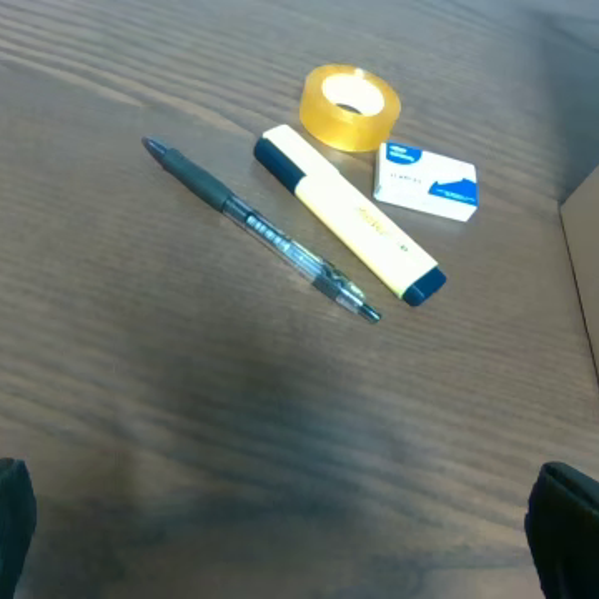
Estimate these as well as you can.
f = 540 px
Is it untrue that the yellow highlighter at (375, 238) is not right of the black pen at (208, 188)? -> yes
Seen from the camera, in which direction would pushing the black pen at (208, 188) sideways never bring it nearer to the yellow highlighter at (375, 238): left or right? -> left
